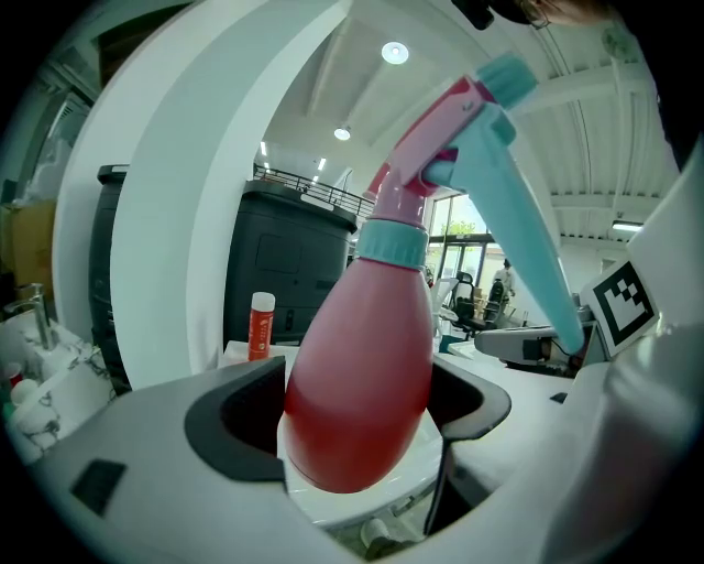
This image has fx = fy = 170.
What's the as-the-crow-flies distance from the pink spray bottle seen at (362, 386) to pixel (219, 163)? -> 0.405 m
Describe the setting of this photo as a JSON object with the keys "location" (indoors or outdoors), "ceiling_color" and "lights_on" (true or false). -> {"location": "indoors", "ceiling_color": "white", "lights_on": true}
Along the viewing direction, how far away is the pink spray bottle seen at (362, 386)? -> 0.065 m
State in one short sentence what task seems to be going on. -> A gripper seems to be grasping or moving a spray bottle.
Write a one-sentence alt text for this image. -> Fisheye view of a pink spray bottle with a light blue trigger between the jaws of a gripper in a bright indoor space.
